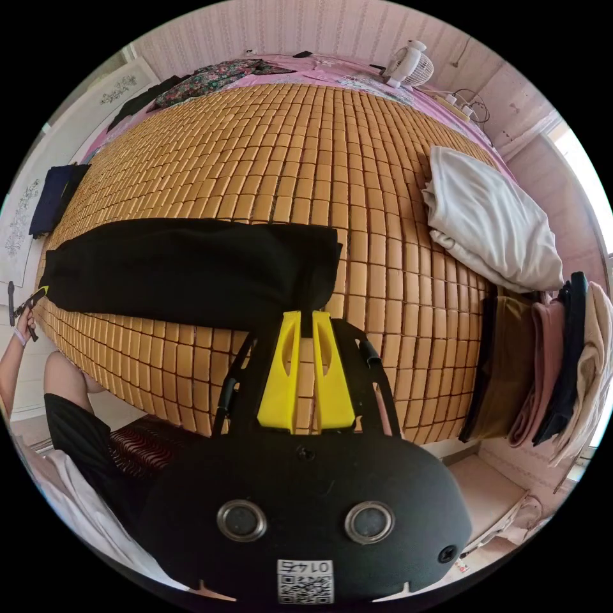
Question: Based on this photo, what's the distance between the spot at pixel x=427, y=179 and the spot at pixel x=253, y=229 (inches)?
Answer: 12.1 in

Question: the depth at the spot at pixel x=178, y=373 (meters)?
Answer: 0.178 m

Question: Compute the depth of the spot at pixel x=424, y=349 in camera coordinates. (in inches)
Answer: 7.6 in

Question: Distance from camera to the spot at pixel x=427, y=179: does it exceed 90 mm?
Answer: yes

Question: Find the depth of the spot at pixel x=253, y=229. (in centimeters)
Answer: 18.8 cm

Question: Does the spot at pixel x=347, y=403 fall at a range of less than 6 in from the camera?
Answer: yes

